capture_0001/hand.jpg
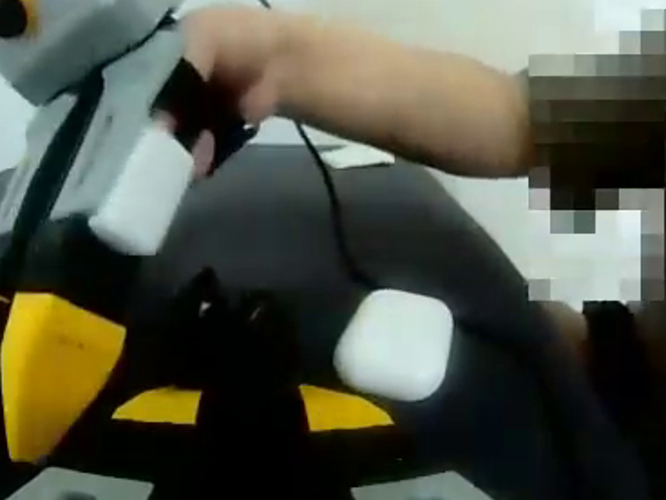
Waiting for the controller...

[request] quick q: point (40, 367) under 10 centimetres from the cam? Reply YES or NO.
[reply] YES.
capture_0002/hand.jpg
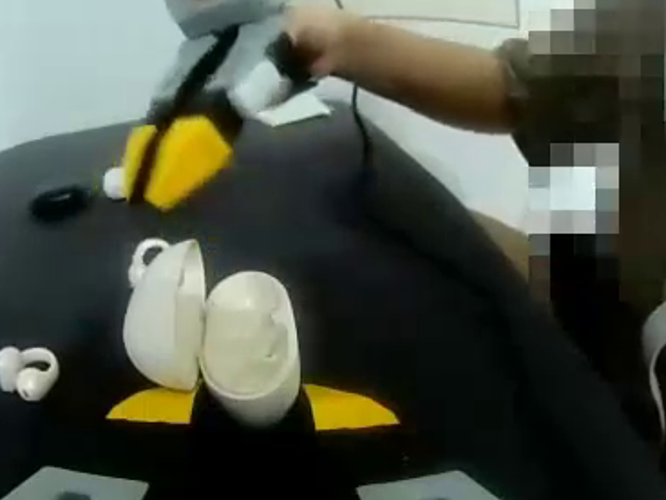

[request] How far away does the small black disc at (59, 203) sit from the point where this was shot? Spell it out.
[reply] Twenty-six centimetres.
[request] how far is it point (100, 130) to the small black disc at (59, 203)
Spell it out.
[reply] Thirty-seven centimetres.
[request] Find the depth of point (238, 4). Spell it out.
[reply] Eighteen centimetres.
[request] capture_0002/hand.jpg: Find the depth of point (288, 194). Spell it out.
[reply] Twenty-eight centimetres.
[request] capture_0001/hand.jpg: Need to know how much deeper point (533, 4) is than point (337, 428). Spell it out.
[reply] Fifty centimetres.
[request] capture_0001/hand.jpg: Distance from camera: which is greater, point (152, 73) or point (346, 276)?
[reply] Point (346, 276).
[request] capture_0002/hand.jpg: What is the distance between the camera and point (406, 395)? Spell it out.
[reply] Thirteen centimetres.
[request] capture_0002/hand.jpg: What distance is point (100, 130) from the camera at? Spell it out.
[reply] Fifty-four centimetres.
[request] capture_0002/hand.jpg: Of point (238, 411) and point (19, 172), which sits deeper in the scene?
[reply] Point (19, 172).
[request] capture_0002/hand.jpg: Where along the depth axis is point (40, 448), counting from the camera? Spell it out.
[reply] Nine centimetres.
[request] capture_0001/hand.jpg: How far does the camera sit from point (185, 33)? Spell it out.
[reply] Ten centimetres.
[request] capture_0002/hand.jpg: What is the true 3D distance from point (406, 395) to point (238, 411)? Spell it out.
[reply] Six centimetres.
